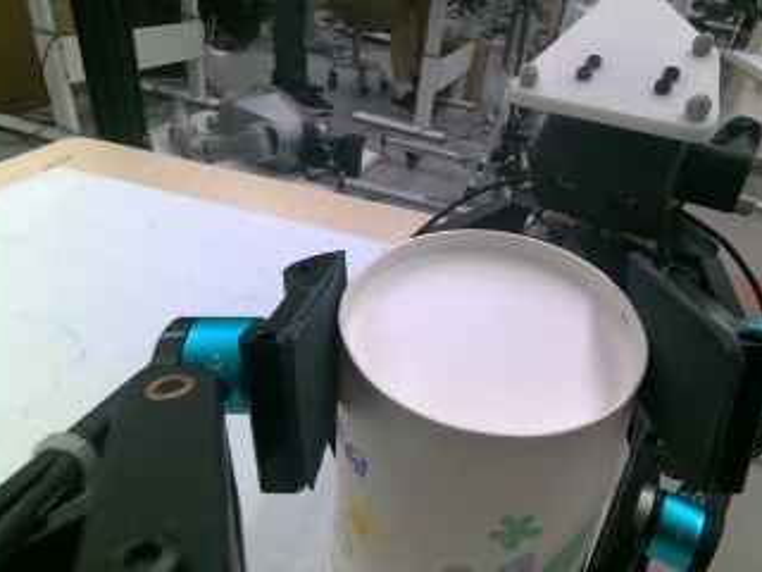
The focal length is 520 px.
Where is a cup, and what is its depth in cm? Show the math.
Position in the image: (496, 349)
Edge pixels: (342, 398), (630, 410)
Apparent span = √((630 − 342)² + (410 − 398)²) = 288 px
Real span ≈ 4.5 cm
Depth = focal length × real span / apparent span = 520 × 4.5 / 288 = 8.1 cm
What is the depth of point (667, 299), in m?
0.088
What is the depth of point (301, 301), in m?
0.082
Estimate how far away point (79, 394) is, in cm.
28.3
